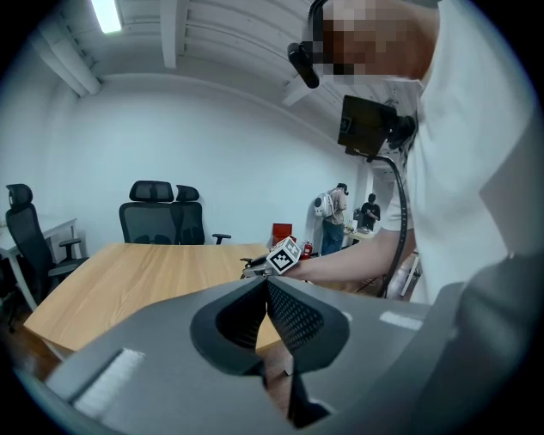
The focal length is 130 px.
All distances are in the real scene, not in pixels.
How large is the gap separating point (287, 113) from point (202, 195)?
1447 millimetres

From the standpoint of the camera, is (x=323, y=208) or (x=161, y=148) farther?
(x=323, y=208)

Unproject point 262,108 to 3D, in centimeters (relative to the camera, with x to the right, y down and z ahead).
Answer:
(-11.0, -128.0, 125.8)

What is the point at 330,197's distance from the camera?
1.855 meters

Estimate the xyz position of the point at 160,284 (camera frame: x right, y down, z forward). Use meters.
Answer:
(-0.404, 0.243, 0.354)

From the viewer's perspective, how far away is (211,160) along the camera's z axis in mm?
1173

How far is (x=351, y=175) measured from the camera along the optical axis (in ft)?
7.712

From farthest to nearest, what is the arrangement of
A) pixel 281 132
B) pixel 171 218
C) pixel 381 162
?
1. pixel 381 162
2. pixel 281 132
3. pixel 171 218

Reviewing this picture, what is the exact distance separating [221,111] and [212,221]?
118.1 cm

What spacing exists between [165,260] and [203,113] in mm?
1366

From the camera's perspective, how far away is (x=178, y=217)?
89.0 centimetres

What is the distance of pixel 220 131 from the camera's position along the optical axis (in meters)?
1.137

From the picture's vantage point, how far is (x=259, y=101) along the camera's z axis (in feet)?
3.947

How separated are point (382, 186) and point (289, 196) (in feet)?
10.432

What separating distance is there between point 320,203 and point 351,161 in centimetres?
133.2

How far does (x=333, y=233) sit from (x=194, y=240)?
5.980 feet

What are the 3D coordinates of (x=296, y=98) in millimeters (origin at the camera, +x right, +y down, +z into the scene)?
(279, -1329, 1131)

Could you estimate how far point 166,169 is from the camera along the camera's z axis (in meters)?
0.981

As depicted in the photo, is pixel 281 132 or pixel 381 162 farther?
pixel 381 162

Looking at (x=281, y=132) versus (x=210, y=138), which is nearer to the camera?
(x=210, y=138)

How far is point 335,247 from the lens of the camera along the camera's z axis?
1.873 metres

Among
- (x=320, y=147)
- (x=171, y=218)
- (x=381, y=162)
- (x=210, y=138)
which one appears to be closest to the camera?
(x=171, y=218)

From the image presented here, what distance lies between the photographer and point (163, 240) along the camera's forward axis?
78.8cm
